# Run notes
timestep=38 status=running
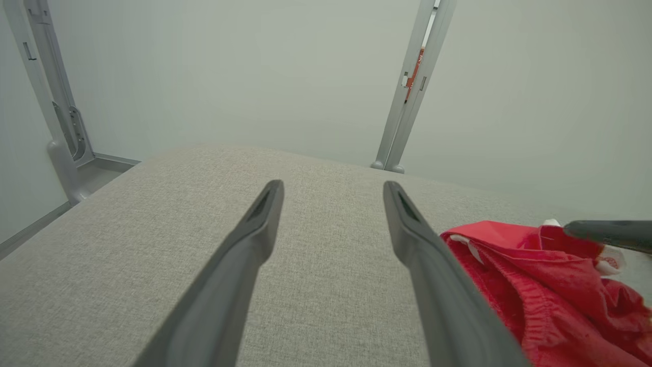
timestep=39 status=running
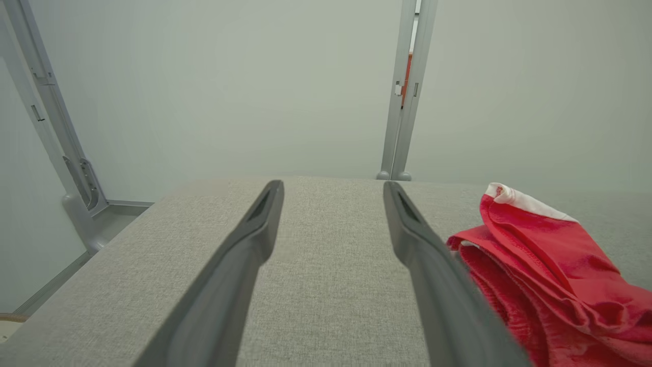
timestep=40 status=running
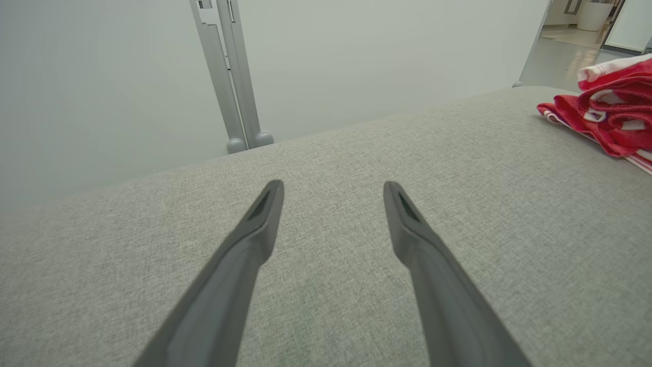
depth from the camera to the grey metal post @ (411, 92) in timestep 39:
65.4 cm.
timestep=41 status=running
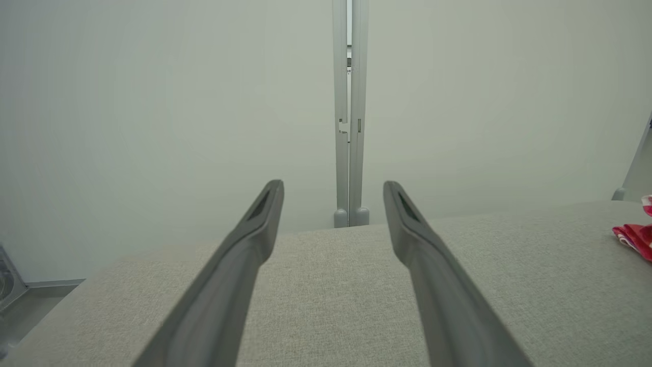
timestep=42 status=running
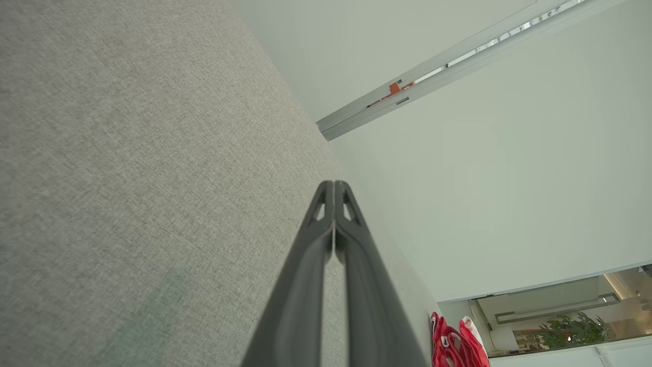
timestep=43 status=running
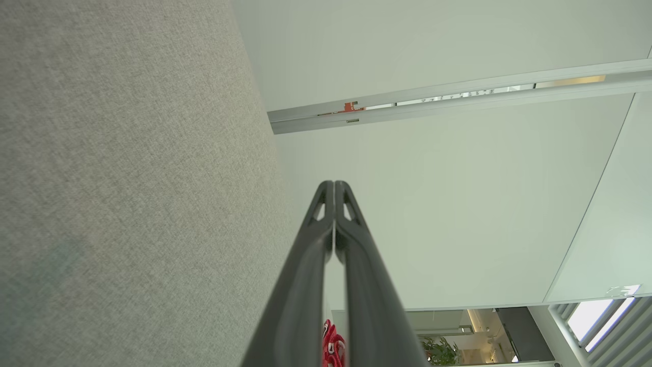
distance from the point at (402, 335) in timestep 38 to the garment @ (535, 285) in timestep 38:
10.8 cm.
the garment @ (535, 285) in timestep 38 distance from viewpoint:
17.9 cm.
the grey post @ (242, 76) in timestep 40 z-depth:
50.5 cm.
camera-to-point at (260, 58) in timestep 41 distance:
57.2 cm.
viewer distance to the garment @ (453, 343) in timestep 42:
45.9 cm.
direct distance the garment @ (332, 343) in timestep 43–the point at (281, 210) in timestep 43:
33.1 cm.
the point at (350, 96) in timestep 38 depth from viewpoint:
67.7 cm.
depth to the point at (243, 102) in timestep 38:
71.7 cm.
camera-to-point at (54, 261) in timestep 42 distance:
10.7 cm.
